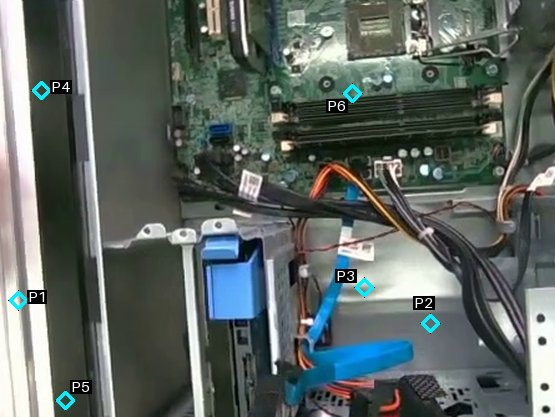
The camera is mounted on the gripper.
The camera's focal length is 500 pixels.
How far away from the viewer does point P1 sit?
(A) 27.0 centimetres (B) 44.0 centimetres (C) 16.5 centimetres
B
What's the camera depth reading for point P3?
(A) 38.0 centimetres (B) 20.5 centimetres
A
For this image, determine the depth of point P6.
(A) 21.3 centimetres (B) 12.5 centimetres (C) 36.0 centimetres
C
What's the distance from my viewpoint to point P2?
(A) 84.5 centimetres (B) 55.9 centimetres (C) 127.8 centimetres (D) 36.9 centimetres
D
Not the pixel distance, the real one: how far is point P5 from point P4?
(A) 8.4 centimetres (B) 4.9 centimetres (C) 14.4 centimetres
C
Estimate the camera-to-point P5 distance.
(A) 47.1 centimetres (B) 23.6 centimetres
B
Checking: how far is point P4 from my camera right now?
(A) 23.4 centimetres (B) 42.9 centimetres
A
